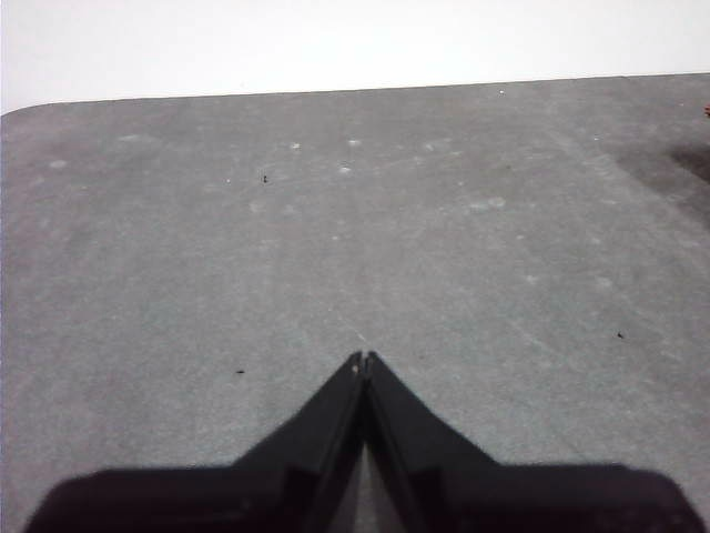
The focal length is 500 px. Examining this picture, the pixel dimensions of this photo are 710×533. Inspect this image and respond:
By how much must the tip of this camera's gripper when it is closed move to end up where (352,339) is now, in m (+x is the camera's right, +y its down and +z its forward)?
(-0.006, 0.015, 0.159)

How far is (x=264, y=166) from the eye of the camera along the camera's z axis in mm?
502

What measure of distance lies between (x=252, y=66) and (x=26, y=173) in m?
0.33

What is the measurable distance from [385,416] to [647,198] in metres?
0.42

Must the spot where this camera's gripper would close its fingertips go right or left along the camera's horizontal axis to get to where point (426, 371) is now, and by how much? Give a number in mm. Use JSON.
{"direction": "right", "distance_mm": 34}

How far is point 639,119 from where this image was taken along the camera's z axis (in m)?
0.59

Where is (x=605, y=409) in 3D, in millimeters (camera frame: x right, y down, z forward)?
(119, 70, 248)

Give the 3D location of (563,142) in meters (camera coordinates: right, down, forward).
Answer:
(0.212, -0.133, 0.539)

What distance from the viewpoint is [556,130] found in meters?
0.57

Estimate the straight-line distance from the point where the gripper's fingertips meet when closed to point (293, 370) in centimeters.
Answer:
14.7

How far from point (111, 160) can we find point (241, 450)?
406 millimetres

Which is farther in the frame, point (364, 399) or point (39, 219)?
point (39, 219)

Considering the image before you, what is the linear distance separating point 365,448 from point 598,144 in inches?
19.87

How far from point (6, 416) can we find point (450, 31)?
67.9cm

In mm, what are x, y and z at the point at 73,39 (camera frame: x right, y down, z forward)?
(-382, -301, 666)

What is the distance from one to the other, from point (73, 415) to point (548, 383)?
239 millimetres

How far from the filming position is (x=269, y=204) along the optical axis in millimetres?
432

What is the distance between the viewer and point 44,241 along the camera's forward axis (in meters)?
0.39

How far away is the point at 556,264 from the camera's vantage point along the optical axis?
0.35 metres

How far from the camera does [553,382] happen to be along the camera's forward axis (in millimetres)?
263

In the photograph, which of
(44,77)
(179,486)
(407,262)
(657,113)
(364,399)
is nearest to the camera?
(179,486)

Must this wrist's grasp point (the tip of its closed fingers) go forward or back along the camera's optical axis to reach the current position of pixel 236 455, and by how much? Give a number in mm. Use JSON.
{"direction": "forward", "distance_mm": 97}

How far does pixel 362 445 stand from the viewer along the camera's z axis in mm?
122

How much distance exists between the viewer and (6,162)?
0.53 m

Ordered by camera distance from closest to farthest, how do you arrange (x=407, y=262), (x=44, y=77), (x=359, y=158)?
(x=407, y=262)
(x=359, y=158)
(x=44, y=77)

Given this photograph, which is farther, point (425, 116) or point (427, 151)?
point (425, 116)
